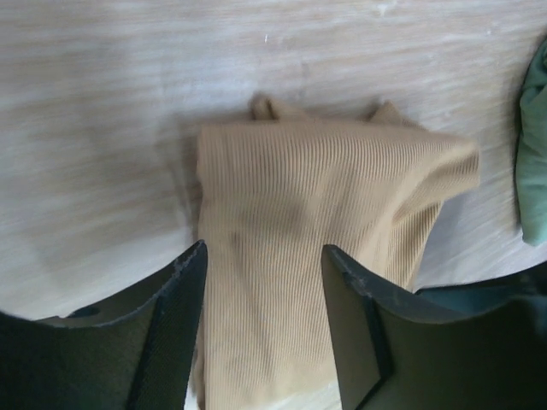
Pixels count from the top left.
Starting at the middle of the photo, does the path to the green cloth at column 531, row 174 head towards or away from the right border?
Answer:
towards
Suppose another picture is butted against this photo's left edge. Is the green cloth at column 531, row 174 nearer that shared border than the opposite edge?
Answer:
no
